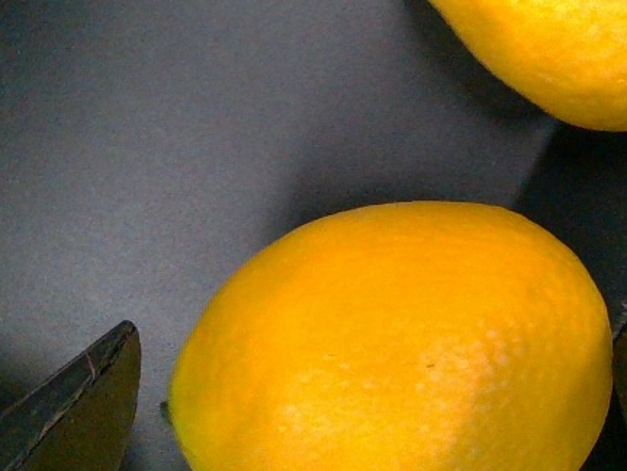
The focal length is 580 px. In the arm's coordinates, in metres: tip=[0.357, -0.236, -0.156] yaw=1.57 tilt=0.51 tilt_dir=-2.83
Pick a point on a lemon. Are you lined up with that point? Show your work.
Lemon: at (396, 372)
Going straight down, the gripper lands at: (375, 347)
Error right in the image ≈ 0.005 m
Error up in the image ≈ 0.000 m
Image right, in the arm's axes = (cos(yaw), sin(yaw)) = (cos(1.57), sin(1.57)) = (0.001, 1.000)
Image up, in the arm's axes = (-sin(yaw), cos(yaw)) = (-1.000, 0.001)
Move = error right * image right + error up * image up = 0.005 * (0.001, 1.000) + 0.000 * (-1.000, 0.001) = (0.000, 0.005) m
Goal = tip + move = (0.357, -0.236) + (0.000, 0.005) = (0.357, -0.231) m
Length of the move = sqrt(0.000^2 + 0.005^2) = 0.005 m
Lined up (within 0.02 m)? 0.005 < 0.02, so yes
